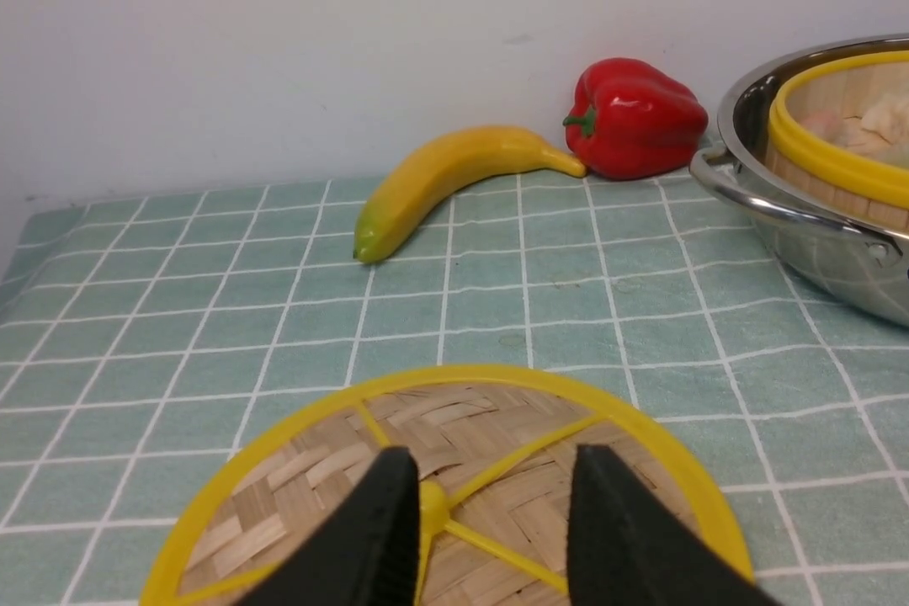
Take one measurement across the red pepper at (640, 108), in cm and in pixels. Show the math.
True span ≈ 7.6 cm
Opposite edges: (606, 176), (659, 71)
Apparent span = sqrt((659 - 606)^2 + (176 - 71)^2) = 118 px
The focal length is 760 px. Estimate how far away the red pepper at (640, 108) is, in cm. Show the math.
Depth = focal length * true span / apparent span = 760 * 7.6 / 118 = 48.9 cm
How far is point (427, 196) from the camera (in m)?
0.51
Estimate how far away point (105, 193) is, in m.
0.59
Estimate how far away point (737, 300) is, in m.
0.41
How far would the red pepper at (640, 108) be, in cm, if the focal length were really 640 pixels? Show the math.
Depth = focal length * true span / apparent span = 640 * 7.6 / 118 = 41.2 cm
